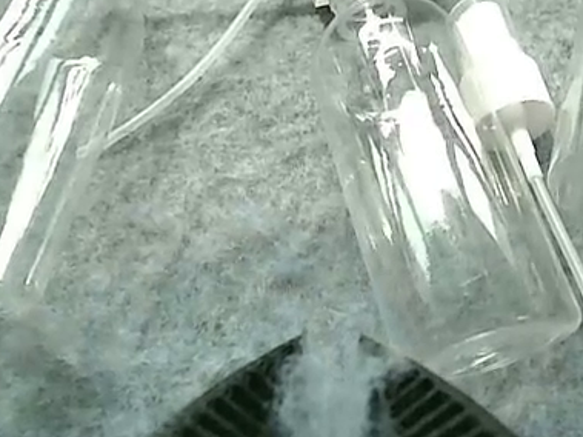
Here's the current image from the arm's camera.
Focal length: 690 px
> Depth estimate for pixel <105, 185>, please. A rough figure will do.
About 20 centimeters from the camera.
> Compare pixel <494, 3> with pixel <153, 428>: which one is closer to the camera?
Pixel <153, 428>, I think.
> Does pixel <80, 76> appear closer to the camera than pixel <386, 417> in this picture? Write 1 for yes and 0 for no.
0
